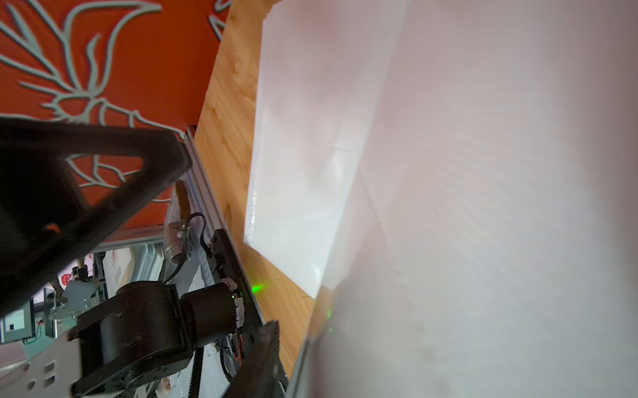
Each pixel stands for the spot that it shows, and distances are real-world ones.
> distance point 312,229 and point 219,81
No need to be exact.
Approx. 26 cm
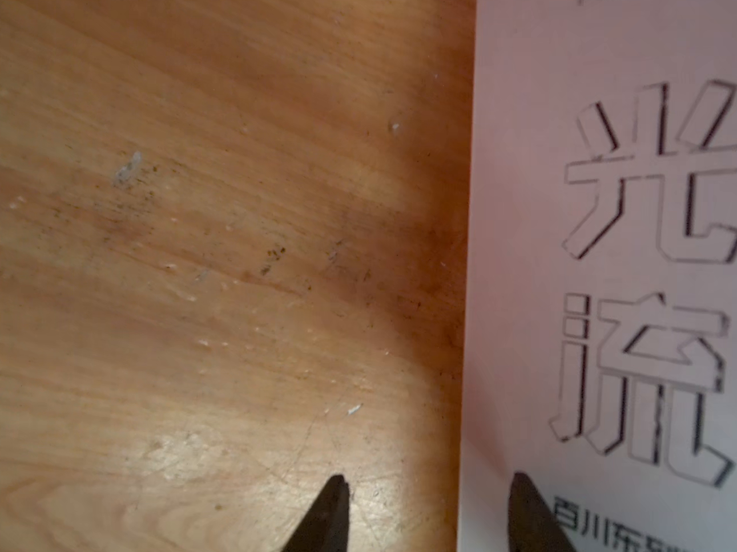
> distance point 178,60 and point 146,244
No need to be exact.
Approx. 6 cm
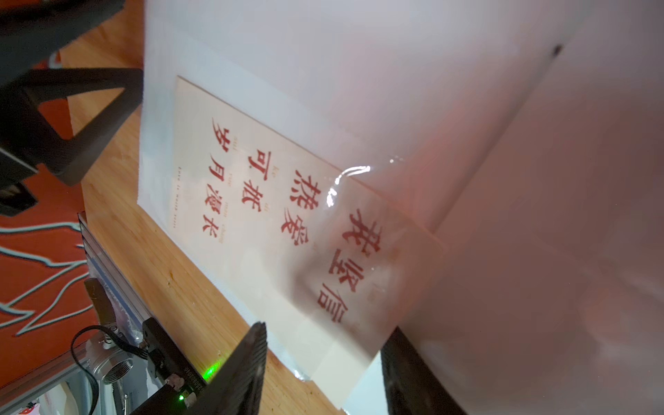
> distance point 242,94 and point 495,303
No need to be exact.
Approx. 12 cm
